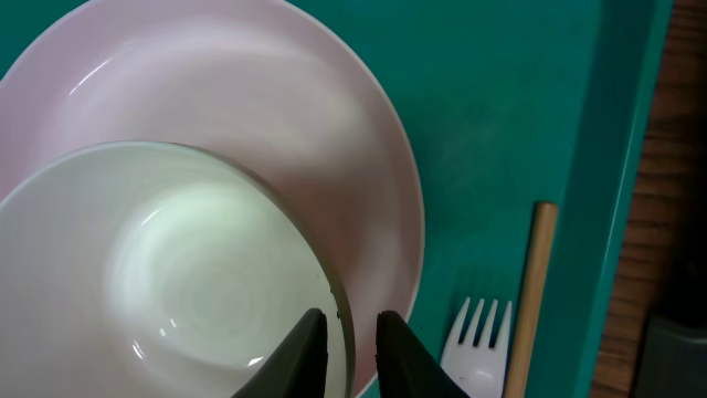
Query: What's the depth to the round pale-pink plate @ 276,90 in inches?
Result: 5.7 inches
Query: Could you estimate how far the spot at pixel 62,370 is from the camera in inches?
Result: 4.8 inches
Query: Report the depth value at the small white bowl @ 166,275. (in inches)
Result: 5.7 inches
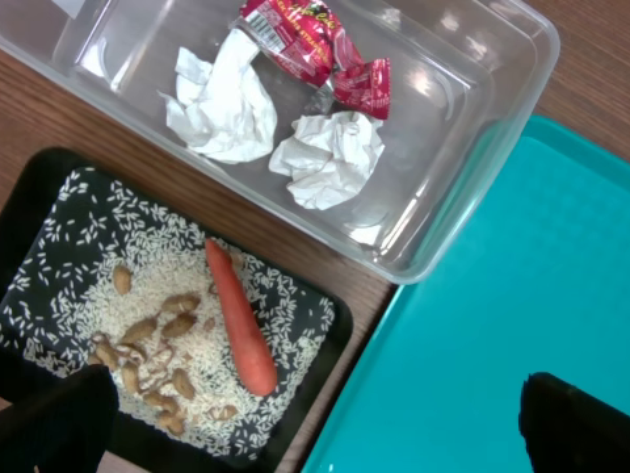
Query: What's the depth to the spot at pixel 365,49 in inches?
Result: 13.8 inches
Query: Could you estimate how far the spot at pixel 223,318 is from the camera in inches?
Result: 13.2 inches
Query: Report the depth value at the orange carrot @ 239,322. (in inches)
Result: 13.0 inches
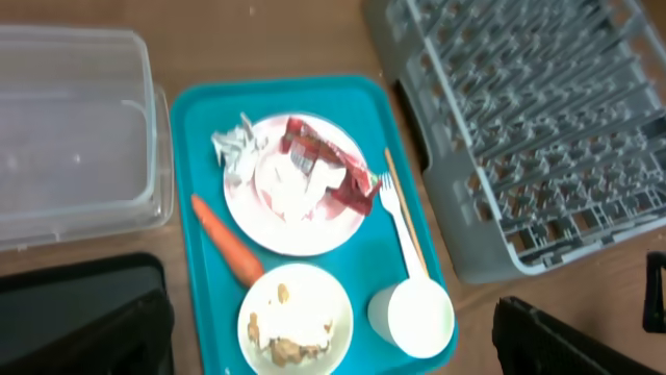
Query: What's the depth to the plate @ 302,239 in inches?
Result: 15.9 inches
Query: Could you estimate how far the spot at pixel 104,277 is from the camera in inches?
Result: 14.0 inches
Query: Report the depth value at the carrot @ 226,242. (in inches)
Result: 14.9 inches
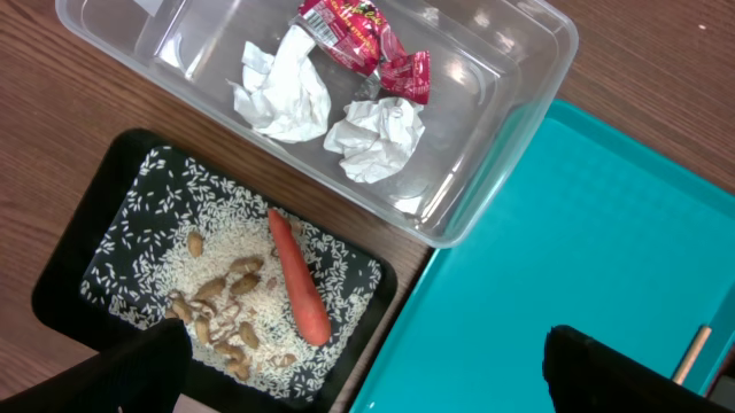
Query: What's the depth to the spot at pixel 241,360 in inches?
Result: 13.8 inches
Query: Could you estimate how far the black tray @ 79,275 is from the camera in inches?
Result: 13.5 inches
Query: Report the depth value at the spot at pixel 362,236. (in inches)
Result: 14.1 inches
